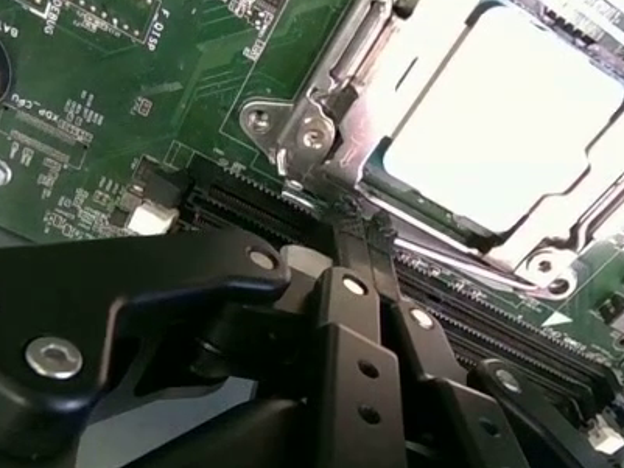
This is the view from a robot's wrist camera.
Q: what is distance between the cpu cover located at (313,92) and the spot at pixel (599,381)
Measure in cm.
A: 12.2 centimeters
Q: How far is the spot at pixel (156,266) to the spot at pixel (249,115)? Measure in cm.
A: 6.3 centimeters
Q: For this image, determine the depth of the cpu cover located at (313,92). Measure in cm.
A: 14.0 centimeters
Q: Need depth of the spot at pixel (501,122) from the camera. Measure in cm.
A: 13.9 centimeters
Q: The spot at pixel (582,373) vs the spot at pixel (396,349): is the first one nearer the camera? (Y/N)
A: N
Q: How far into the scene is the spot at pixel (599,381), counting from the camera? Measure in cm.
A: 18.2 centimeters
